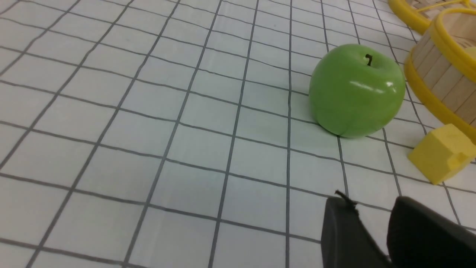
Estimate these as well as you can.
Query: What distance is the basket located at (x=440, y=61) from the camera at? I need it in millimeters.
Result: 363 millimeters
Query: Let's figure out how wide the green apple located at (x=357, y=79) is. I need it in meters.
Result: 0.079 meters
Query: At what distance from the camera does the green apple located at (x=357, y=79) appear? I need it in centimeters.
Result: 27.0 centimeters
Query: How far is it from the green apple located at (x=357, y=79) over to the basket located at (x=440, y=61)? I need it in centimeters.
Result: 15.6 centimeters
